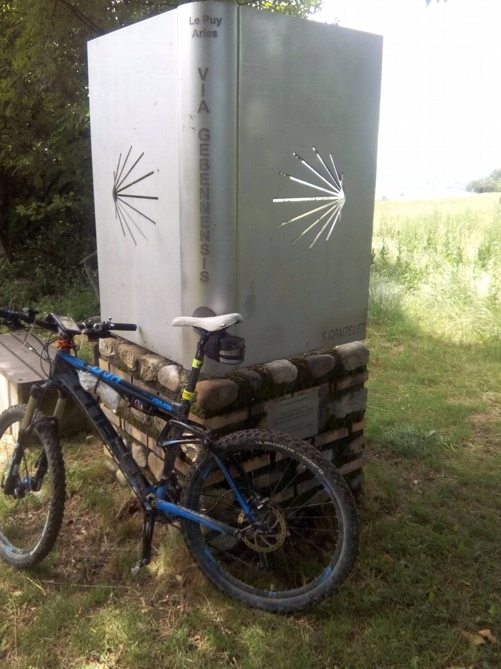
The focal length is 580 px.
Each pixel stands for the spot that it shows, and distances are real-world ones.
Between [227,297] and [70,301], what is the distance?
1.70 m

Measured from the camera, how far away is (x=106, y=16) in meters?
2.26

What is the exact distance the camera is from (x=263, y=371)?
2279 mm

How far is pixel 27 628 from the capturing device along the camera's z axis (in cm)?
175

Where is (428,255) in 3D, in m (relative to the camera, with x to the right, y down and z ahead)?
(0.77, -0.34, 2.52)

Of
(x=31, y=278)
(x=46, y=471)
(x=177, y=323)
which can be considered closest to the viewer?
(x=177, y=323)

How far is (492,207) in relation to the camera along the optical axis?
2.13m

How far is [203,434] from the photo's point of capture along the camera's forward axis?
198cm

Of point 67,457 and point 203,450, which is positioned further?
point 67,457

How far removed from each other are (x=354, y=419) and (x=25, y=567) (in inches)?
59.0

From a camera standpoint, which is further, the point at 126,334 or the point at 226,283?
the point at 126,334

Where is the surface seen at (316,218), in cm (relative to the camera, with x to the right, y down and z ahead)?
(26, -45, 224)

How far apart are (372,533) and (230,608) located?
0.77m

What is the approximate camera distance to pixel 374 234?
9.39 ft

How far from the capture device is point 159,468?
2.51m

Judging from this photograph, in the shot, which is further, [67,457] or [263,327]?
[67,457]

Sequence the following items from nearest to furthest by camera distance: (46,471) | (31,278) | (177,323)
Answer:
(177,323) → (46,471) → (31,278)

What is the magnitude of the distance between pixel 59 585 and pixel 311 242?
161 centimetres

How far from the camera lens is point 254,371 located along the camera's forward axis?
2.25 metres

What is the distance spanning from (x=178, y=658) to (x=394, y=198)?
6.57ft

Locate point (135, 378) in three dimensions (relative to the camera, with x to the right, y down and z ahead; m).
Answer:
(-0.51, 0.20, 2.56)

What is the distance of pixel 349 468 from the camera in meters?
2.72

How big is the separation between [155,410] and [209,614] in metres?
0.73
